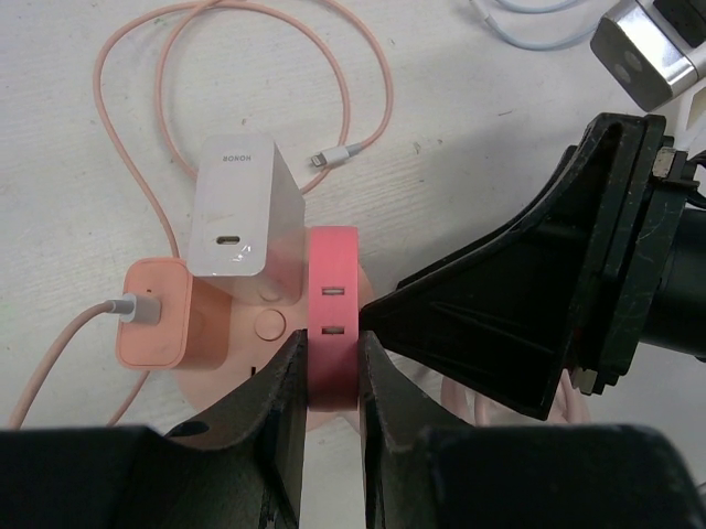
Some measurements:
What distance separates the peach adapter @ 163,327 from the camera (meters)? 0.153m or so.
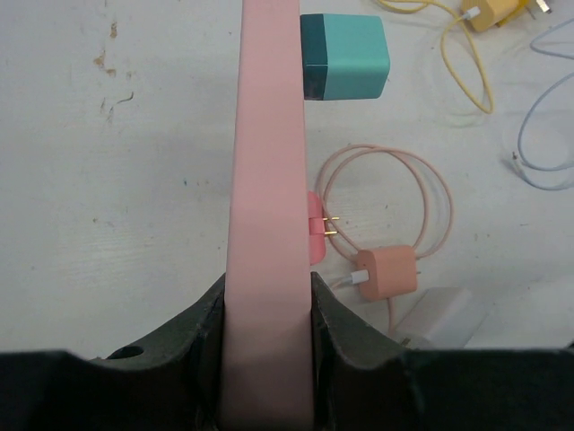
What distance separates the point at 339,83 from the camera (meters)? 0.177m or so.
